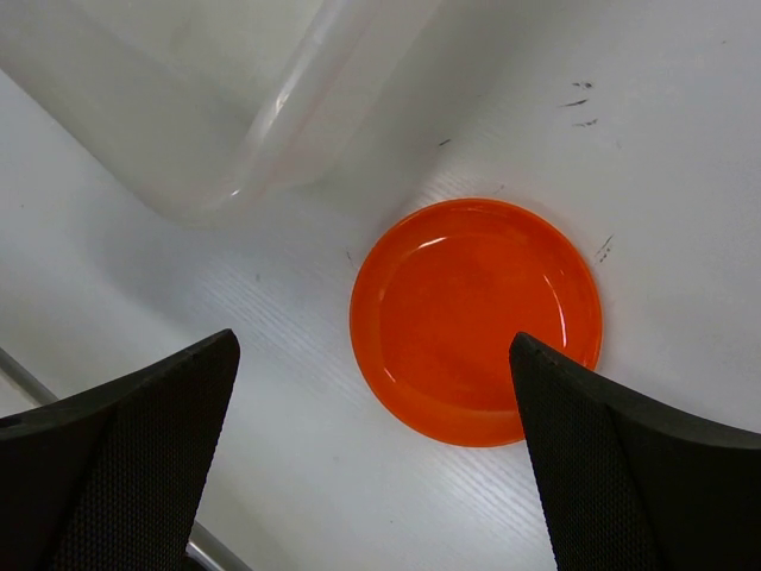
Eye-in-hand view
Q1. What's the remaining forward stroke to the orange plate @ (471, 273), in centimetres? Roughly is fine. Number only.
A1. 11

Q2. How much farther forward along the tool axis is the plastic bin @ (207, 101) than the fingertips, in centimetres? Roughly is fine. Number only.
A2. 24

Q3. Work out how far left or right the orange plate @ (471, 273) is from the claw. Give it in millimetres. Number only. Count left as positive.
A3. -55

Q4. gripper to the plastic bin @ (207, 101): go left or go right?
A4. left

